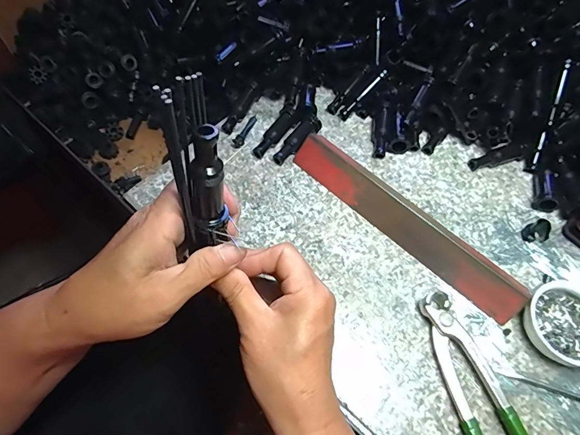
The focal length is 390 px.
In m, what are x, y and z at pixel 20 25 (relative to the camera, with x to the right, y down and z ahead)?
(-0.316, -0.226, 0.460)

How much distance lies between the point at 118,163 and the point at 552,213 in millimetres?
485

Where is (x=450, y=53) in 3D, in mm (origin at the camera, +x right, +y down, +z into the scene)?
(182, -186, 450)

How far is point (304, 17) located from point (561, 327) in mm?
428

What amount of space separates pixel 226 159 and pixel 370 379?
26.4cm

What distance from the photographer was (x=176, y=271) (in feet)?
0.758

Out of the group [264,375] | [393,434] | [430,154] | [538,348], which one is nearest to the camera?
[264,375]

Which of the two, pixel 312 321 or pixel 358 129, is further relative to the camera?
pixel 358 129

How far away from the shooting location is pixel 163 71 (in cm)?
46.8

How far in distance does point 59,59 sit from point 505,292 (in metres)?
0.546

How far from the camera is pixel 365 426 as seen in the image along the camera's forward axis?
1.041ft

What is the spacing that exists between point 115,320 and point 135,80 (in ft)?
1.123

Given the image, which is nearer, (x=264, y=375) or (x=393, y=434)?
(x=264, y=375)

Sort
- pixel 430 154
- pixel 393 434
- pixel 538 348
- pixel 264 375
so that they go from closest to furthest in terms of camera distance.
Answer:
pixel 264 375
pixel 393 434
pixel 538 348
pixel 430 154

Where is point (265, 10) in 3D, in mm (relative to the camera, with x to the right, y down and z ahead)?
(-30, -256, 489)

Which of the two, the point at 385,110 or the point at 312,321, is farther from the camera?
the point at 385,110

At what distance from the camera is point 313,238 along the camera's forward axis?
1.287ft

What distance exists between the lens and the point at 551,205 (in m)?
0.421

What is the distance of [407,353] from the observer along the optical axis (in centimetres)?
34.5

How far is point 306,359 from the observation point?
231 millimetres

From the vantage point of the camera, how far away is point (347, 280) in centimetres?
37.4

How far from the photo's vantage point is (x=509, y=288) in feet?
1.181

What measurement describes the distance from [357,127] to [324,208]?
121 millimetres
